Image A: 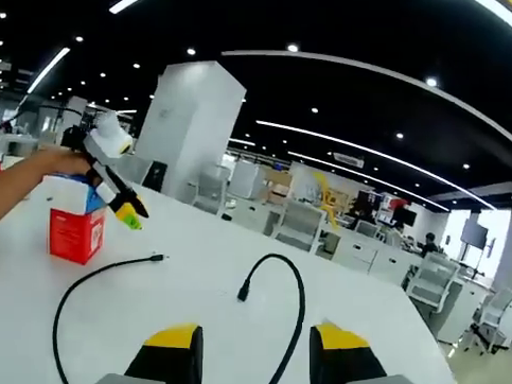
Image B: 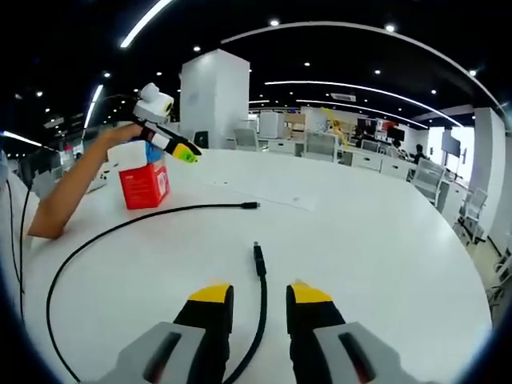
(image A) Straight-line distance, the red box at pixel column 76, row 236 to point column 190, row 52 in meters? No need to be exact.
Roughly 3.5 meters in a straight line.
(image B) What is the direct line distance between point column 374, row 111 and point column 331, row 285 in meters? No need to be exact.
I'd say 7.1 meters.
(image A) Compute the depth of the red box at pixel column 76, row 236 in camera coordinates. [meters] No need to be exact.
The depth is 0.3 meters.
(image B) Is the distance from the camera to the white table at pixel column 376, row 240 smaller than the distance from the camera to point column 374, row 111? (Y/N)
Y
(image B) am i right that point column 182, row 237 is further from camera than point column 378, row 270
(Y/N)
Y
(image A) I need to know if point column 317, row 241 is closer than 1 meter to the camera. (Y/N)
N
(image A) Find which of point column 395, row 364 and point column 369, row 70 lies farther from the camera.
Point column 369, row 70 is the farther one.
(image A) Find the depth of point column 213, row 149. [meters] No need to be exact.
Roughly 3.3 meters from the viewpoint.
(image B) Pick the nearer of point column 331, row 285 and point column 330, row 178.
Point column 331, row 285, it seems.
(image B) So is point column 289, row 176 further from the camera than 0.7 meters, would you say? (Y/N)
N
